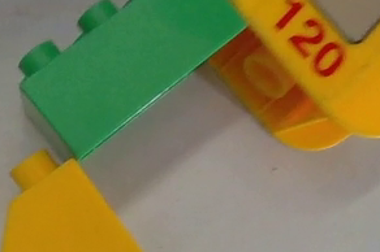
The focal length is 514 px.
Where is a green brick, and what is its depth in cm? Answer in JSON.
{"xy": [133, 53], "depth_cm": 10.6}
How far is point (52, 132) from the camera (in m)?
0.110
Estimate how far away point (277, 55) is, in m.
0.115
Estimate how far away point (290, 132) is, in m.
0.142
